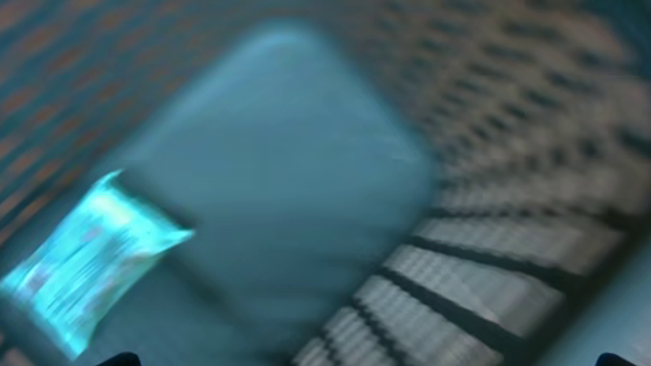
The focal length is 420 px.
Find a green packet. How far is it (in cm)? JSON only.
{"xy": [111, 240], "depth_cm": 33.3}
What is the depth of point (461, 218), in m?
0.315
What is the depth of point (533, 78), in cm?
22.5
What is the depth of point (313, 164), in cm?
37.9
